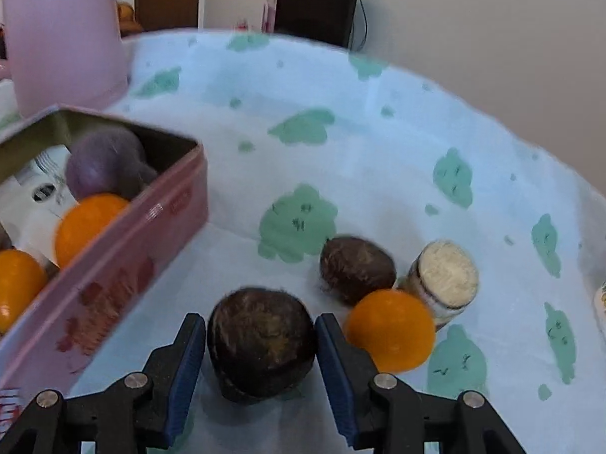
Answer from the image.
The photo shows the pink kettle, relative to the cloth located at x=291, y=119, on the left.
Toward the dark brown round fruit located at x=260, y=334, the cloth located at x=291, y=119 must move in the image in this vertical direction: down.
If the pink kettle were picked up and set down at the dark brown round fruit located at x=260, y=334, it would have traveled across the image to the right.
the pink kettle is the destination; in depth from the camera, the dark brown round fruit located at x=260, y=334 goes farther
